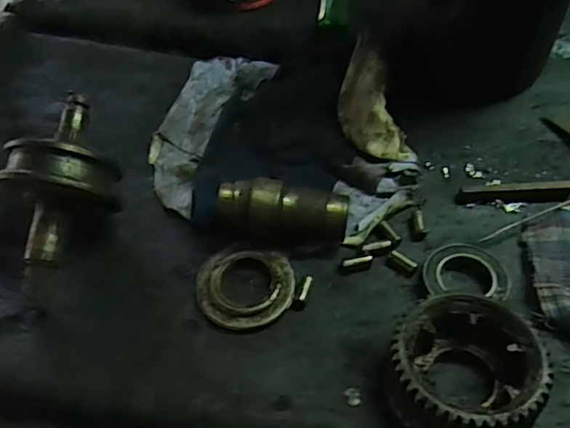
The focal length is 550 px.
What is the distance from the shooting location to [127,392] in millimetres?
251

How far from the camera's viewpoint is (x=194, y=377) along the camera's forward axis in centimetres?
25.5

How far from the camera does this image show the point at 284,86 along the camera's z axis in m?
0.35

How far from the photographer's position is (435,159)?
0.33 m

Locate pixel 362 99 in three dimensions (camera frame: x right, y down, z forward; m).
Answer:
(0.046, -0.068, 0.327)

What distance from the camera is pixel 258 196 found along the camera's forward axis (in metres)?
0.28

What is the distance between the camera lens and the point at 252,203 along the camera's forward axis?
0.28 metres

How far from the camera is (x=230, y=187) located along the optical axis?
28.7 cm

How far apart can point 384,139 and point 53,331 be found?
0.683 feet

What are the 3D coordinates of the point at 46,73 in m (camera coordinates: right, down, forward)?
(-0.168, -0.099, 0.388)

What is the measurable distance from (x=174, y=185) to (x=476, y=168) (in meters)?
0.18

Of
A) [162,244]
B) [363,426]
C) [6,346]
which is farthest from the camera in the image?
[162,244]

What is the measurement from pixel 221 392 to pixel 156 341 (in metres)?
0.04

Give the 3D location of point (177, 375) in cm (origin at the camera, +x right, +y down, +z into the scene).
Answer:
(-5.0, 7.5, 25.6)

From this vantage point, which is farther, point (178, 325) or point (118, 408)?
point (178, 325)

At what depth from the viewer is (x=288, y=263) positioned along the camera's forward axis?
0.29 metres

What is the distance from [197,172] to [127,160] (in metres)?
0.05

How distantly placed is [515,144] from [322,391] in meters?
0.20

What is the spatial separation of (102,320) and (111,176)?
0.263 ft

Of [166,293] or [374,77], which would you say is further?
[374,77]

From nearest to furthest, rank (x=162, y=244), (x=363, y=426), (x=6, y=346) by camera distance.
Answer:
(x=363, y=426) → (x=6, y=346) → (x=162, y=244)

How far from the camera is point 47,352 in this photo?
0.27 m

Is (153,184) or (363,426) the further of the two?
(153,184)
